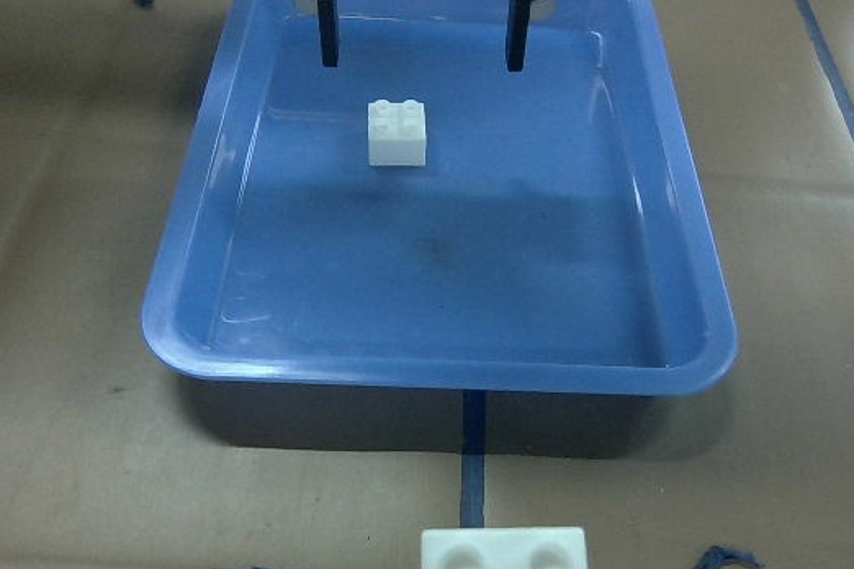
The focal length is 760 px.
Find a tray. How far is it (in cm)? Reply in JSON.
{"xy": [543, 260], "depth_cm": 39.9}
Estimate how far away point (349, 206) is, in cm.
41.4
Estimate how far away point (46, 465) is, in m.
0.32
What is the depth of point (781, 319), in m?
0.39
